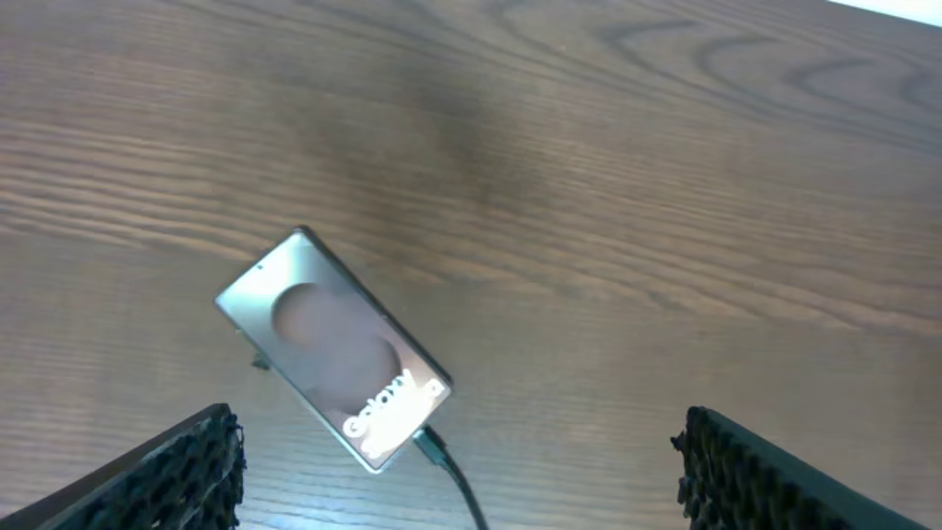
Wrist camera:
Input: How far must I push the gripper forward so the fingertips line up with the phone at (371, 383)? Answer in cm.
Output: roughly 19.3 cm
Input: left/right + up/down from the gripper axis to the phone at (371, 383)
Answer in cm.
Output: left 7.2 cm and down 14.9 cm
